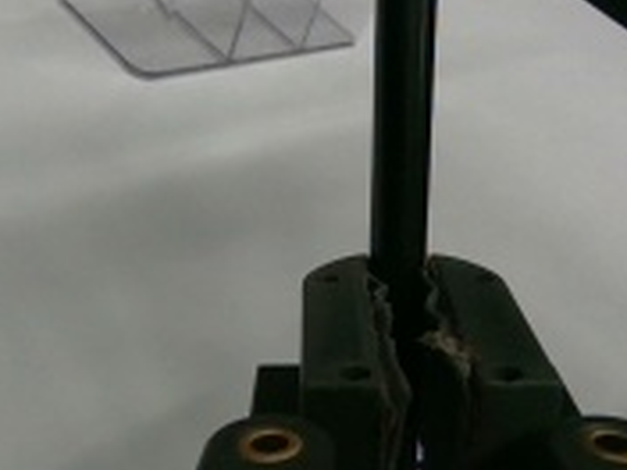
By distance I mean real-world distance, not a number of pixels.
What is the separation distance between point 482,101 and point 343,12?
8.2 centimetres

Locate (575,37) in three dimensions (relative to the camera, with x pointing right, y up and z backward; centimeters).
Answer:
(16.2, 12.2, -48.6)

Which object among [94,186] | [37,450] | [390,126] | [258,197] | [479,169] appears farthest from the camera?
[479,169]

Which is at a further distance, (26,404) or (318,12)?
(318,12)

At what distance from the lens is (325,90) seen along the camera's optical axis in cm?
33.3

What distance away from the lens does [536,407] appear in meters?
0.069

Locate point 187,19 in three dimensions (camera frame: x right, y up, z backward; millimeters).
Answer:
(-49, 83, -308)

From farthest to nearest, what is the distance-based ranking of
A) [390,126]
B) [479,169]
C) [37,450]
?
[479,169]
[37,450]
[390,126]

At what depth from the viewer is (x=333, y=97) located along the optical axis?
330 millimetres

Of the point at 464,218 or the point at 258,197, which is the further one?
the point at 464,218

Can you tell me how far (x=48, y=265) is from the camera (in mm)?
211

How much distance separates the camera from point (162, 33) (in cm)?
31.1

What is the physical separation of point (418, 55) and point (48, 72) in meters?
0.220

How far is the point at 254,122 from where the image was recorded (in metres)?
0.297

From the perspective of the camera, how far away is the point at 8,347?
0.188 meters

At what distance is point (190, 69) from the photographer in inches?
11.96

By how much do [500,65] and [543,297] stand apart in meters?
0.175

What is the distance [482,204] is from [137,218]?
14.2 centimetres

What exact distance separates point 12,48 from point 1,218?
0.088 meters

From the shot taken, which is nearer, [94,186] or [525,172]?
[94,186]

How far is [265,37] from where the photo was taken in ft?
1.064

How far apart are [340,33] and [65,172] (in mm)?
174

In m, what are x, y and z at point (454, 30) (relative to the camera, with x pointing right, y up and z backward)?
(0.076, 0.110, -0.426)
